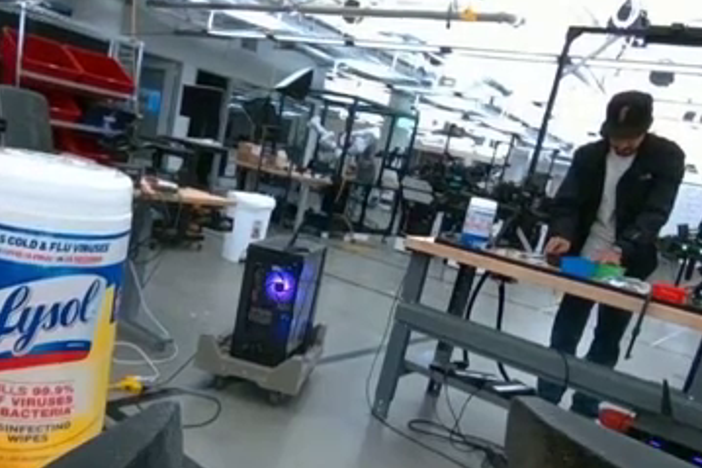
For the Lysol tub at <34, 300>, what's the left/right correction for the gripper?
A: 14.3cm to the left
B: 14.3cm to the right
A
In the direction the gripper is pointing, how far off is the Lysol tub at <34, 300>?
A: 22.3cm
B: 33.7cm
A
